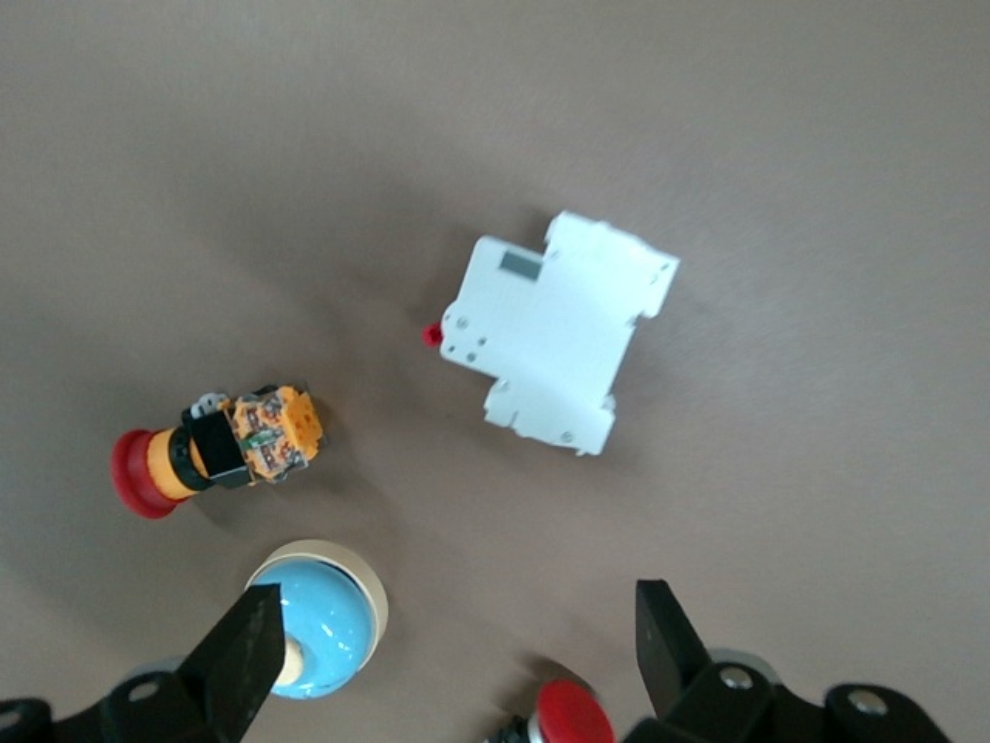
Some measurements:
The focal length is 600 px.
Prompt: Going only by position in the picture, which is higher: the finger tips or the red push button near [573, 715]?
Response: the finger tips

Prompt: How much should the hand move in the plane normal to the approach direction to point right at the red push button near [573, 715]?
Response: right: 0.042 m and down: 0.089 m

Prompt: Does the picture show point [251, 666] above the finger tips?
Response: no

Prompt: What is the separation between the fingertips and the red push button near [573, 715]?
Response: 0.121 m

